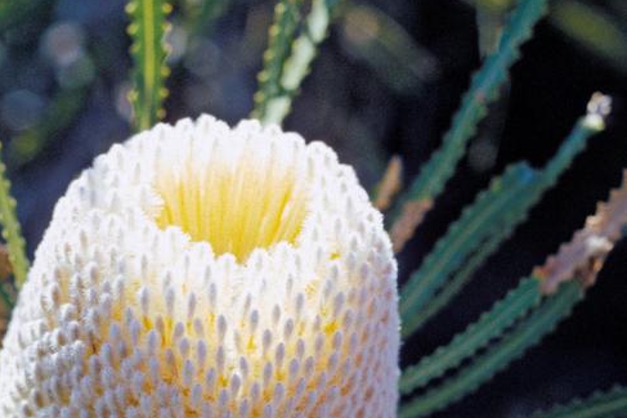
Operator: what depth is the cream coloured florets at
Use inches. Leave out the unit.
Robot: 13.6
Operator: Give me the range from the camera to the yellow flower centre. Use inches. Leave out the unit.
Robot: 14.5
Operator: What's the camera depth reading for the spot at pixel (126, 365) (inches)? Leave out the unit.
Robot: 13.7
Operator: How far away does the spot at pixel (122, 374) sit from the point where this was shot (inches)? Leave out the unit.
Robot: 13.7
Operator: Estimate depth: the spot at pixel (197, 331). Use inches. Leave out the unit.
Robot: 13.6
Operator: How far does the camera sit from the spot at pixel (162, 246) (inches)? Leave out the unit.
Robot: 13.6
